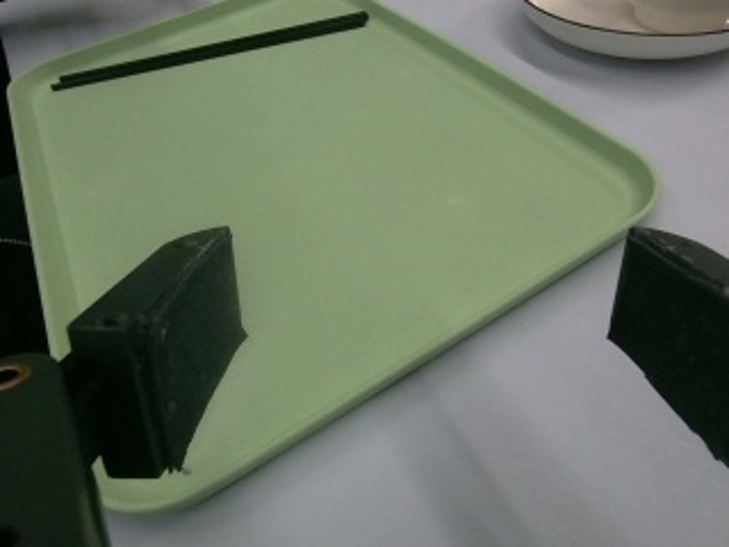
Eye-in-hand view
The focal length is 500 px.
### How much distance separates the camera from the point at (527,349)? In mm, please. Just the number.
183

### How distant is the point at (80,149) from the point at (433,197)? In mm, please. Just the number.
228

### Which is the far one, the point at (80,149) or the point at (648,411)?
point at (80,149)

